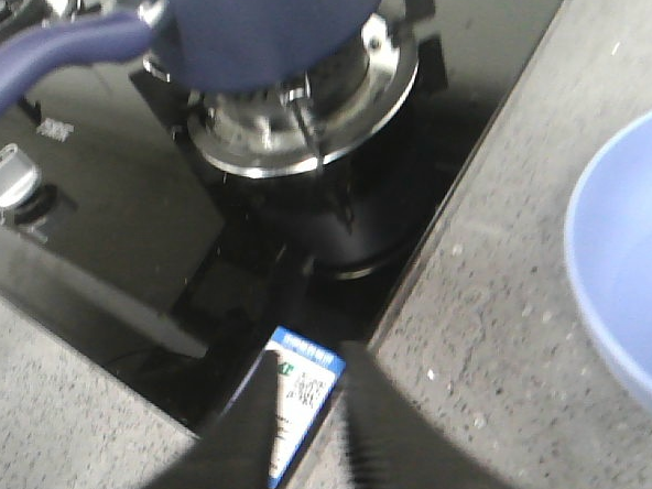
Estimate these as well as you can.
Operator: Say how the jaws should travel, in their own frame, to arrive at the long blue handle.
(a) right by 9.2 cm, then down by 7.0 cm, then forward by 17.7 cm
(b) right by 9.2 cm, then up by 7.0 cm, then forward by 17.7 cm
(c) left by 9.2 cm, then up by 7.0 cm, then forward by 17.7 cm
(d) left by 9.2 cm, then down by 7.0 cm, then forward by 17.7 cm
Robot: c
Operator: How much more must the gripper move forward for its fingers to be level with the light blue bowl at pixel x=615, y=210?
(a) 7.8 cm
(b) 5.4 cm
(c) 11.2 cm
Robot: c
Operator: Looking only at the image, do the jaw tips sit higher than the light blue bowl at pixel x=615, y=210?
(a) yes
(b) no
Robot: b
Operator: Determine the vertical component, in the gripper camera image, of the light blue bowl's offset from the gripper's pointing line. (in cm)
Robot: Up by 0.3 cm.
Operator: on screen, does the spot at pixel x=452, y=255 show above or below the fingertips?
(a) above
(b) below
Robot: a
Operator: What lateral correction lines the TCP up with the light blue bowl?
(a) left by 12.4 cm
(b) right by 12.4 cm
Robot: b
